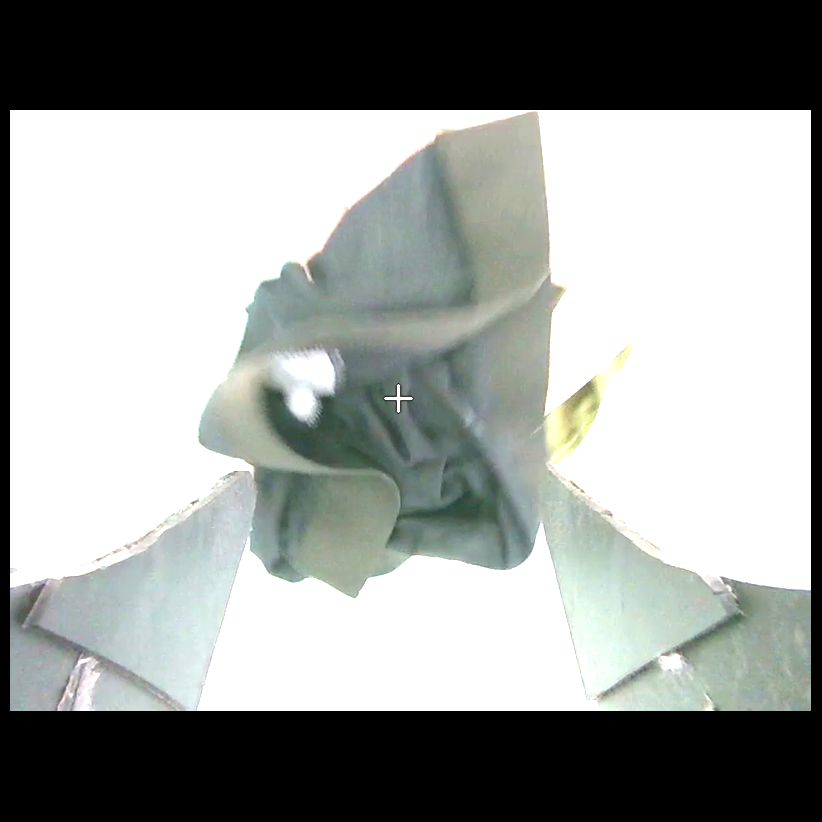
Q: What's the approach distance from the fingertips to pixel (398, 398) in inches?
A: 3.5
